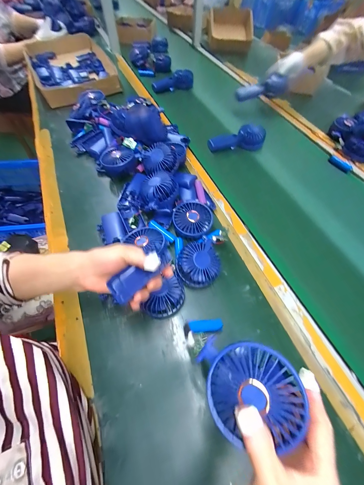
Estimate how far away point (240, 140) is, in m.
0.604
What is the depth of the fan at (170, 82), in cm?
82.1
